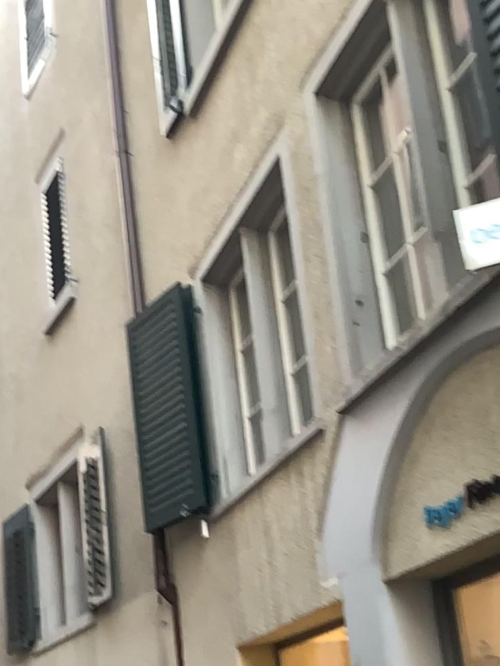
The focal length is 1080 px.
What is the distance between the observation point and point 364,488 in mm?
4771

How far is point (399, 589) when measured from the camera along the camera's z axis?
179 inches

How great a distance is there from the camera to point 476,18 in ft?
12.4

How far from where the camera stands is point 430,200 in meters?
4.84

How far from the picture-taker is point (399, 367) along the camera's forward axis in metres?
4.62

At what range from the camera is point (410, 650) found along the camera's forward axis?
4.52 meters
